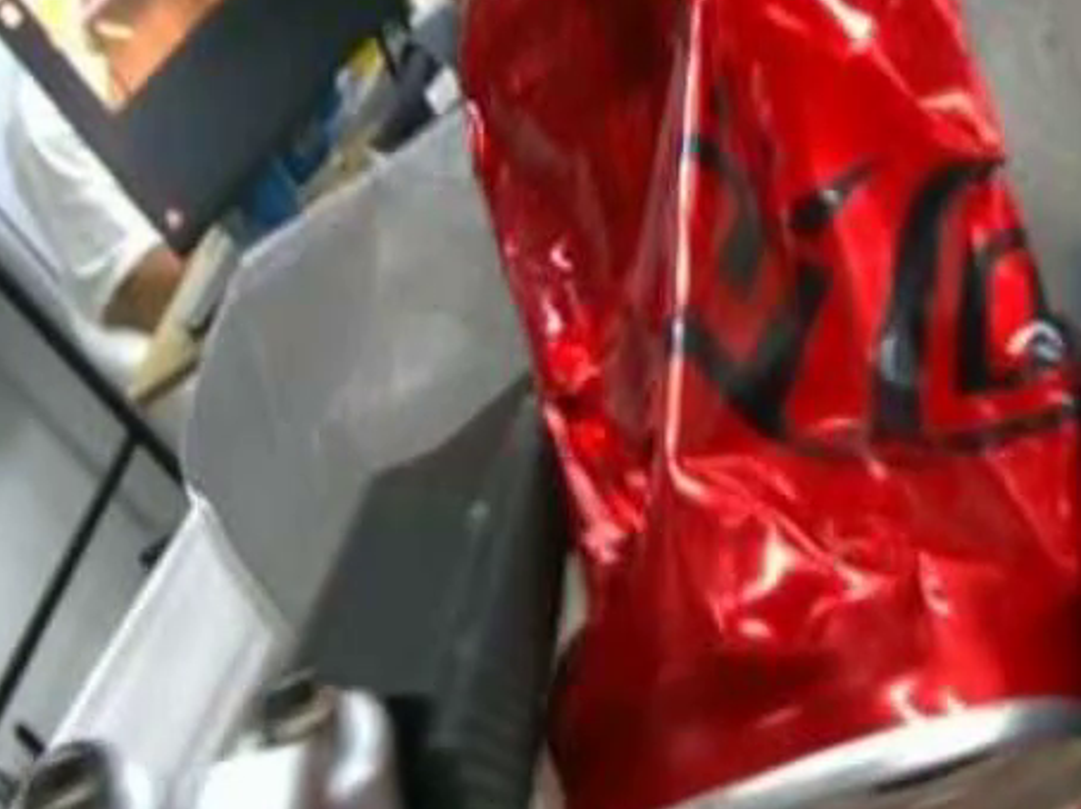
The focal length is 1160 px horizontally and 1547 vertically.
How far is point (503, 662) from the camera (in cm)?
9.4
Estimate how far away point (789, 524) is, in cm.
9.9
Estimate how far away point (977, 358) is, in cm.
10.3
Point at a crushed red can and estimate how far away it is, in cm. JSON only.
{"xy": [794, 343], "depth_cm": 10.3}
